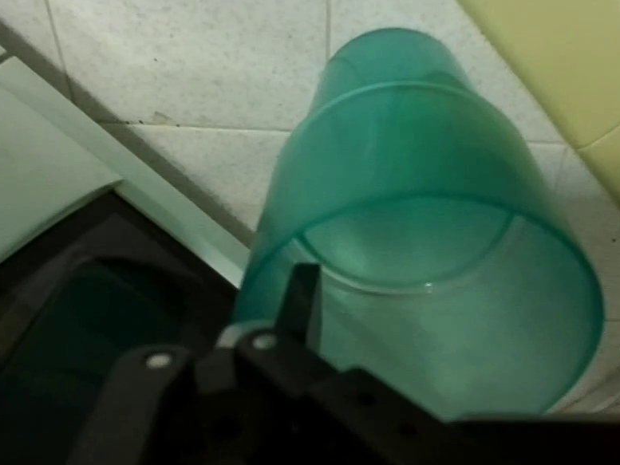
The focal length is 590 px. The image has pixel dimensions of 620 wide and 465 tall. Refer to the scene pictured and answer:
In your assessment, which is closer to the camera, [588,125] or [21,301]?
[21,301]

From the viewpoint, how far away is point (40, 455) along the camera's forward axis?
179 millimetres

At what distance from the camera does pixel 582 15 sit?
0.702 ft

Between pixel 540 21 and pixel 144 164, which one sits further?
pixel 144 164

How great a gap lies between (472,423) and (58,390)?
0.470ft

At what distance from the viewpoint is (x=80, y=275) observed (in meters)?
0.207

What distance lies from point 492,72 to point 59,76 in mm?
178

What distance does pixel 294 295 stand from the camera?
0.139m

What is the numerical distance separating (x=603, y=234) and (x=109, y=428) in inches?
10.23

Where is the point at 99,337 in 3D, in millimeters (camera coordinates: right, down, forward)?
(-71, 36, 208)

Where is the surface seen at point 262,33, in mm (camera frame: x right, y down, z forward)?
(-18, -79, 232)

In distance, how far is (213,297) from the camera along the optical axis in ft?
0.804

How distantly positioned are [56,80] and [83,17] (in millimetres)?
32

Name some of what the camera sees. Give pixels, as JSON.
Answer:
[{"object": "cup", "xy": [409, 146]}]

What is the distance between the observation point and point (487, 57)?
0.229 metres

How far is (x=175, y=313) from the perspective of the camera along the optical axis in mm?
234

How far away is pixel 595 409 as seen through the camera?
0.361 metres

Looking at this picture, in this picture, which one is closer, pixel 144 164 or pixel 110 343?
pixel 110 343
